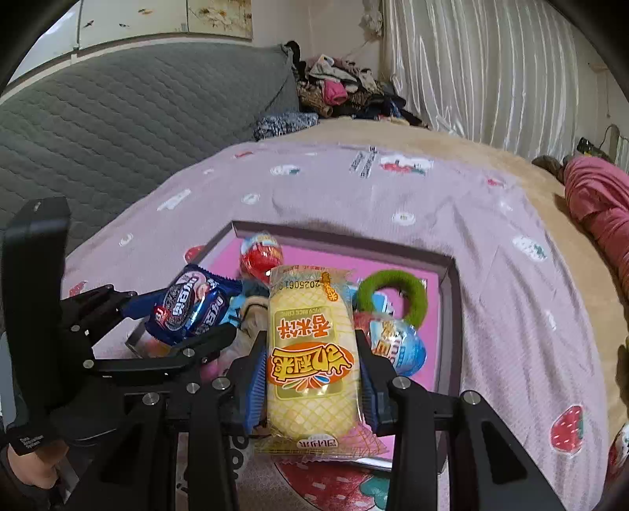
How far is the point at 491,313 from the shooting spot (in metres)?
0.214

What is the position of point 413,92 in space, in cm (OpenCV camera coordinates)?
(91.3, -164.5, 156.7)

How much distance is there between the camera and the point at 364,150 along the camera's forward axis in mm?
629

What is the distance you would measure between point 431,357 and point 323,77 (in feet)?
5.988

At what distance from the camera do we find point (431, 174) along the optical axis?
0.491 m

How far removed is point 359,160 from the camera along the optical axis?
21.91 inches

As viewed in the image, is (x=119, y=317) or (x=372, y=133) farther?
(x=372, y=133)

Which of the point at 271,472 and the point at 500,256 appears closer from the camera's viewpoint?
the point at 271,472

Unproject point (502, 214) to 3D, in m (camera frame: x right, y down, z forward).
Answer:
(0.370, -0.118, 0.353)

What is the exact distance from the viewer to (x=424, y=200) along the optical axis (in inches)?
15.16

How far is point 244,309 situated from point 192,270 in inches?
2.14

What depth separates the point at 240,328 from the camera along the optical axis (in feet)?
0.612

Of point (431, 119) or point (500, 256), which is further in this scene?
point (431, 119)

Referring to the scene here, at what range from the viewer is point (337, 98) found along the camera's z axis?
124.4 centimetres

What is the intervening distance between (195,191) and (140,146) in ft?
1.129

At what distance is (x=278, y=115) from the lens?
1085 millimetres

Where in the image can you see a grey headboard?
[118,118]

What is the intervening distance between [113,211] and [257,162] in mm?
453

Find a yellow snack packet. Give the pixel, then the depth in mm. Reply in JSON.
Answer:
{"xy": [311, 353], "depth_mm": 97}
